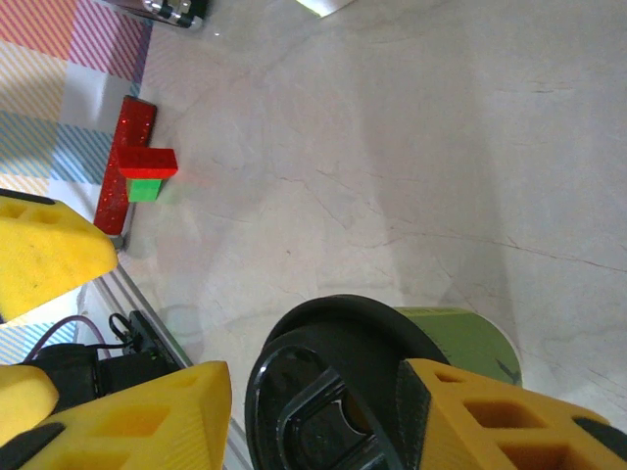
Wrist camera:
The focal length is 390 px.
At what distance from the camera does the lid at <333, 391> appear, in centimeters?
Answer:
11.7
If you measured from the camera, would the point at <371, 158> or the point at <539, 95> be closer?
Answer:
point at <539, 95>
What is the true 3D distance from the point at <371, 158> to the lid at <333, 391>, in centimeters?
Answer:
18.3
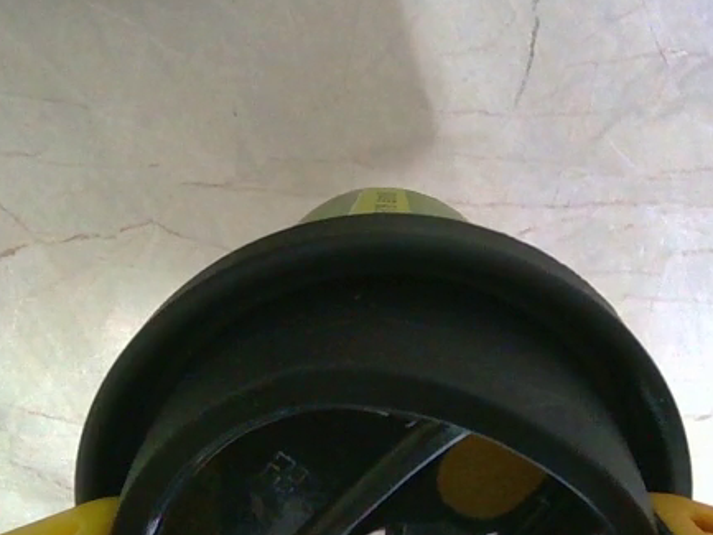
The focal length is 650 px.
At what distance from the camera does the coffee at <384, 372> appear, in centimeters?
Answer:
6.6
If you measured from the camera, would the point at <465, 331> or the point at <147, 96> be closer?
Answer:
point at <465, 331>
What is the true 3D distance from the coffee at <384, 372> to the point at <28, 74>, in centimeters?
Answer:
16.0
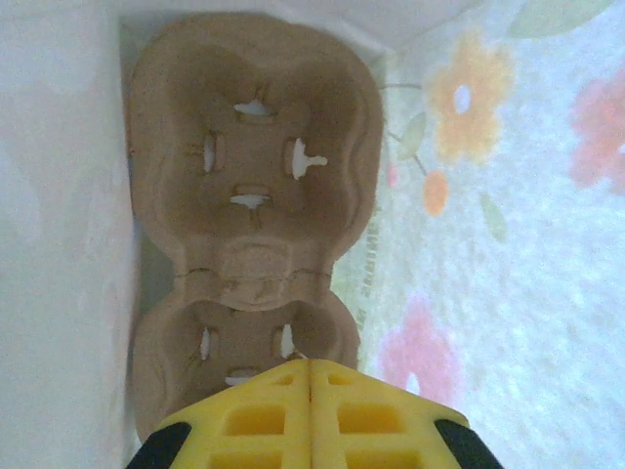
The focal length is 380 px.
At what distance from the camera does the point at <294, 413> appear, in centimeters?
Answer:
6.6
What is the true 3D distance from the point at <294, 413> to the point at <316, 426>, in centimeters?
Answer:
0.6
